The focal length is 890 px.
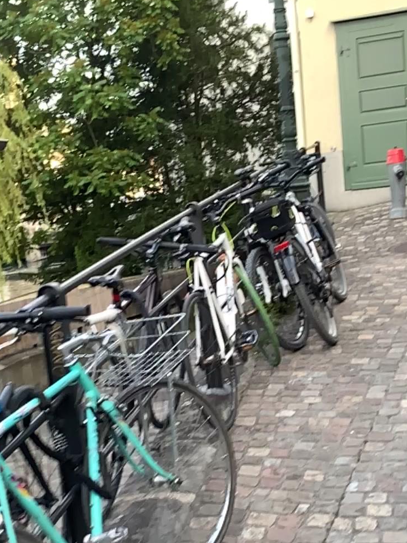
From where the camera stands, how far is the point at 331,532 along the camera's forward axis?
3.06 metres

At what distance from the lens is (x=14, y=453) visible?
2268mm

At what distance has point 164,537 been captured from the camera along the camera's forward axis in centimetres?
309

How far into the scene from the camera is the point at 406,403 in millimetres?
4241

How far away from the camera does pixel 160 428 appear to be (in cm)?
307

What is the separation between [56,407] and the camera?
2.54 m

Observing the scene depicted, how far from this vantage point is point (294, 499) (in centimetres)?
336

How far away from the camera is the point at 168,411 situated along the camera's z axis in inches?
118
